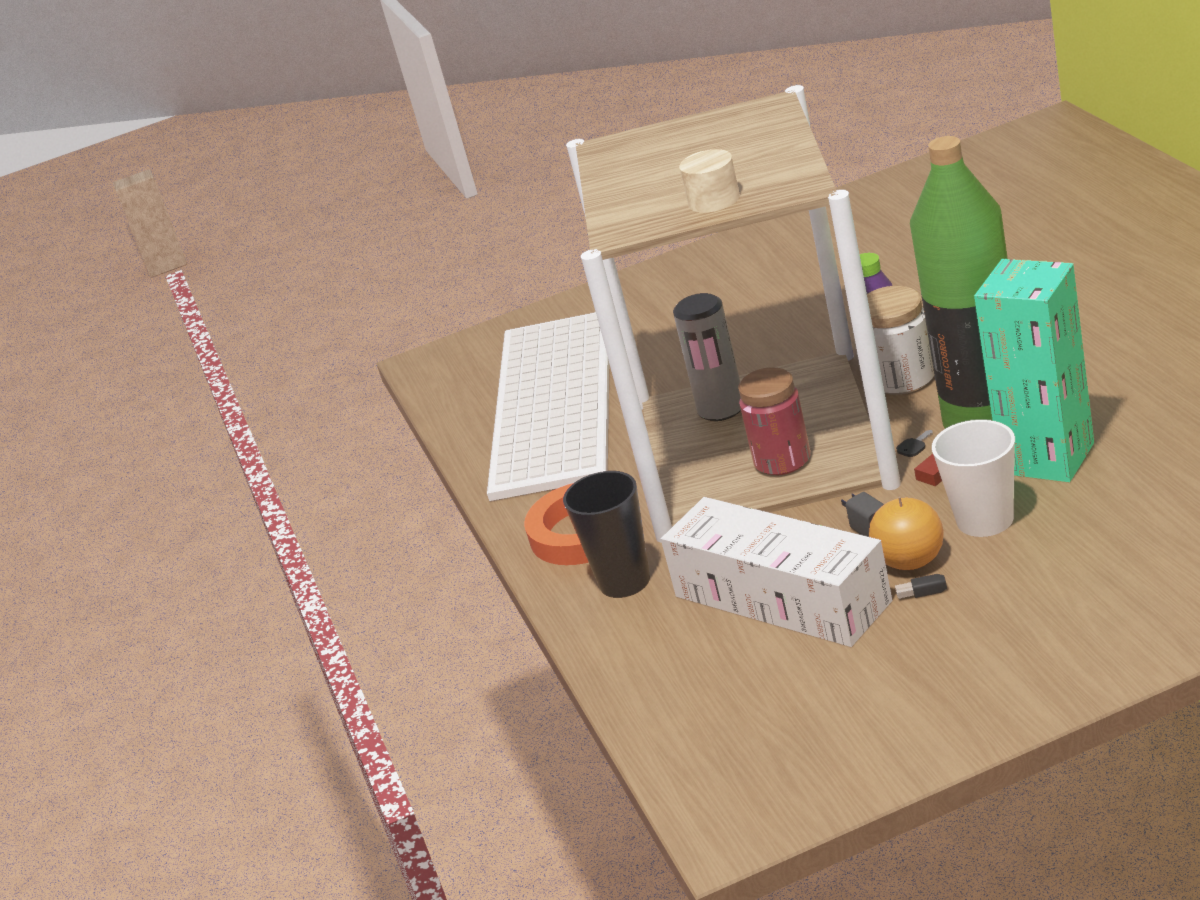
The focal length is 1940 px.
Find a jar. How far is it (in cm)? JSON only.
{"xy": [900, 339], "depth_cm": 202.8}
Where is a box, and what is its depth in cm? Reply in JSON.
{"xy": [1036, 365], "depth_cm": 181.0}
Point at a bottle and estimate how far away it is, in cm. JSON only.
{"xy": [955, 276], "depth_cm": 186.6}
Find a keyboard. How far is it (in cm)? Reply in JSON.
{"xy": [550, 408], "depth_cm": 219.0}
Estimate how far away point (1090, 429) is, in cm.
190.0
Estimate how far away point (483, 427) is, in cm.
221.8
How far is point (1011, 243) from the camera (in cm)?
229.2
